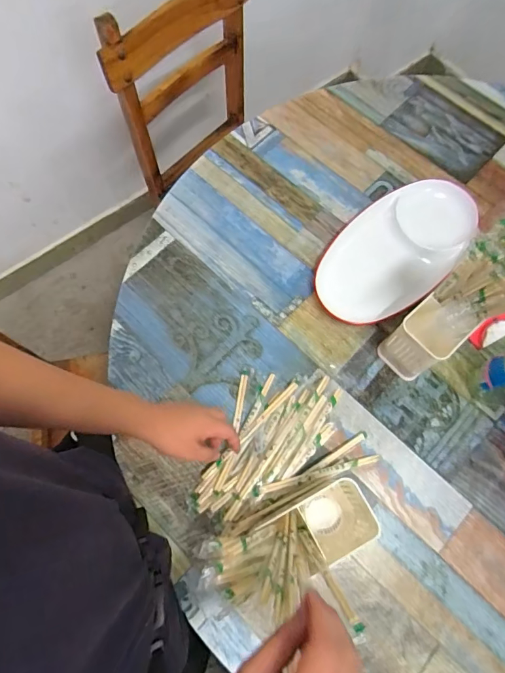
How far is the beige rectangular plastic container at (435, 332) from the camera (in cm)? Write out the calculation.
Edge pixels: (395, 373), (465, 302)
True span ≈ 14.7 cm
Apparent span = √((465 − 395)² + (373 − 302)²) = 100 px
Focal length ≈ 420 px
Depth = focal length × true span ÷ apparent span = 420 × 14.7 ÷ 100 = 61.7 cm
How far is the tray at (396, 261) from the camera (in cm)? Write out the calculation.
Edge pixels: (459, 186), (330, 315)
True span ≈ 30.6 cm
Apparent span = √((459 − 330)² + (315 − 186)²) = 182 px
Depth = focal length × true span ÷ apparent span = 420 × 30.6 ÷ 182 = 70.6 cm
